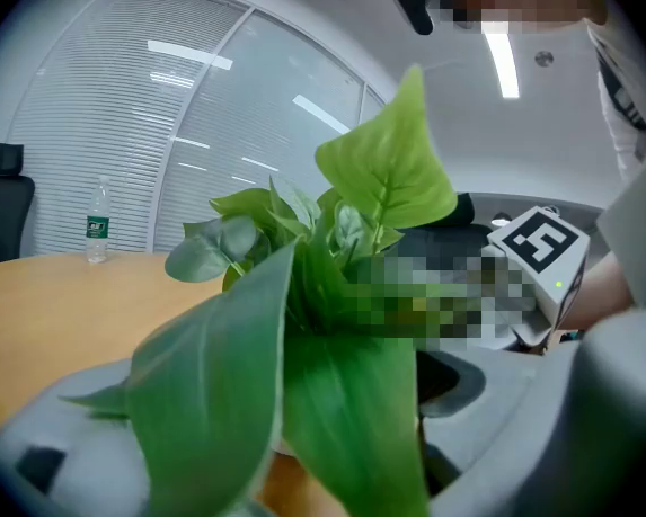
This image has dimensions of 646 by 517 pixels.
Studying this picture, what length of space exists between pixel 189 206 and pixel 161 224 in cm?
15.5

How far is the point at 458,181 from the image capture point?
2.388m

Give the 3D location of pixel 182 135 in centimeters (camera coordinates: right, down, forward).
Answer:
(-64.4, -56.5, 53.5)

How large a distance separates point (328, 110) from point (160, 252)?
1346 millimetres

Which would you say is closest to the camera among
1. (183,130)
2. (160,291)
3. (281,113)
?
(160,291)

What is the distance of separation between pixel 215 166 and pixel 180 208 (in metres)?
0.262

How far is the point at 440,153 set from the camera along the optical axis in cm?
259.5

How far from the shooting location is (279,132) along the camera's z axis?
32.15 inches

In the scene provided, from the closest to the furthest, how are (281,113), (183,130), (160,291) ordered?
(160,291) < (183,130) < (281,113)

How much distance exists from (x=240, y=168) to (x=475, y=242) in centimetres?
109.6

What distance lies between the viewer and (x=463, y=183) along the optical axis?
2.315 metres

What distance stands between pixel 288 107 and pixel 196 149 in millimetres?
589

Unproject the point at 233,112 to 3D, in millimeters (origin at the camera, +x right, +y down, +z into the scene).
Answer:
(-452, -753, 644)

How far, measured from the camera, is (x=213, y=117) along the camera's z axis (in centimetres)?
59.5

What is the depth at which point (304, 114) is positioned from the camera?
0.881m

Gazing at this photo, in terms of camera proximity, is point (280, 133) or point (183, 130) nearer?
point (183, 130)

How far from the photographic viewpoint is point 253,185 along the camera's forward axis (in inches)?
31.78

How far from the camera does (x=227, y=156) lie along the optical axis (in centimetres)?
69.2

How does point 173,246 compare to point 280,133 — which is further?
point 280,133

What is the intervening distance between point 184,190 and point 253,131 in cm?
46.7

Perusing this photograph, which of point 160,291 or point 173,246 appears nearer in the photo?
point 160,291

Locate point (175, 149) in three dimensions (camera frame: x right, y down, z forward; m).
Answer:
(-0.665, -0.495, 0.535)

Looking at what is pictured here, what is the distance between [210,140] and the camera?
621 millimetres
